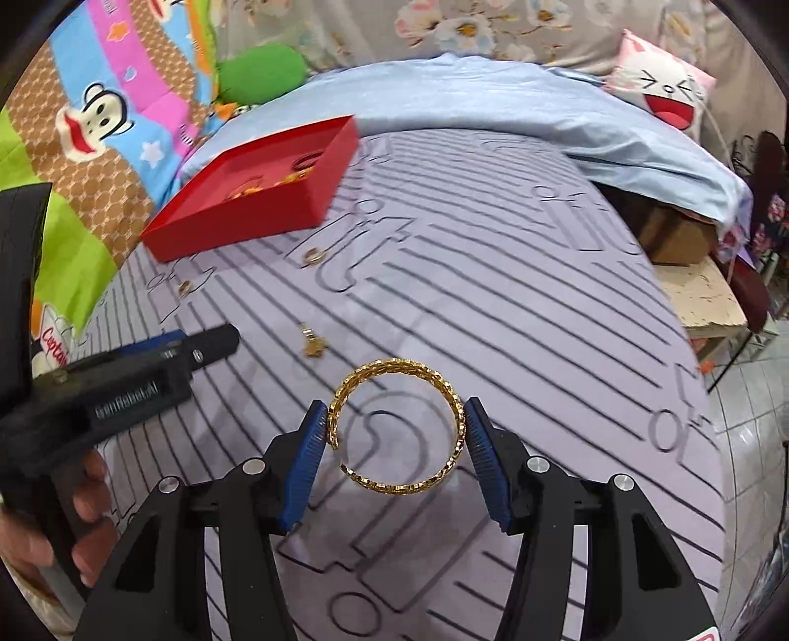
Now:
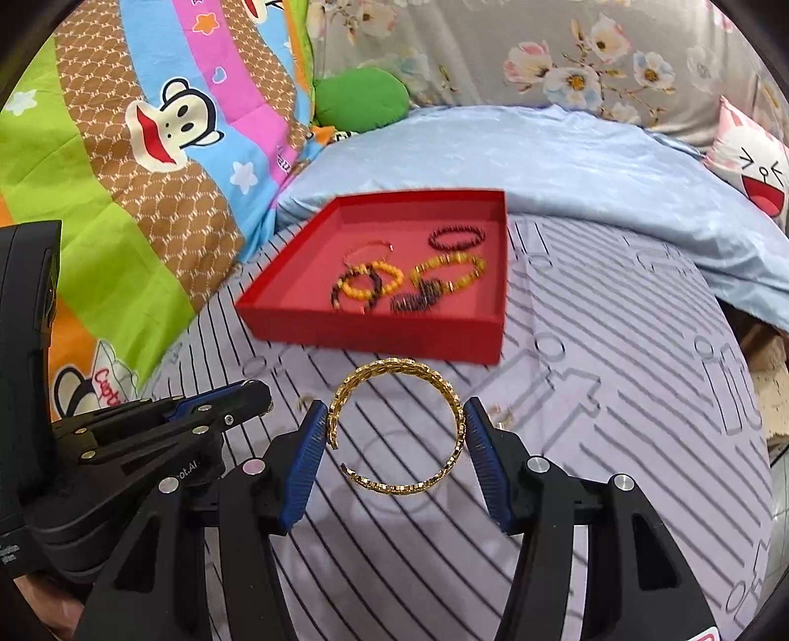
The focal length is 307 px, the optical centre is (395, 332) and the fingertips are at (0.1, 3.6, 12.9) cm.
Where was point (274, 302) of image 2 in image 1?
[167, 222]
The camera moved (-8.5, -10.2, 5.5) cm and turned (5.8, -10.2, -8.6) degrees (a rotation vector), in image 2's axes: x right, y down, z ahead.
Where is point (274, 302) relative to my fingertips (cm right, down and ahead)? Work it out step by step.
Match in image 1: (167, 222)
Lens distortion: too large to triangulate
Estimated depth ≈ 32.2 cm
Right of the camera ≈ -13.5 cm
Down from the camera ≈ -3.3 cm
Offset = (right, down, depth) - fingertips = (-13.5, -3.3, 32.2) - (0.1, 3.6, 12.9) = (-13.6, -6.9, 19.3) cm
Between the fingers? no
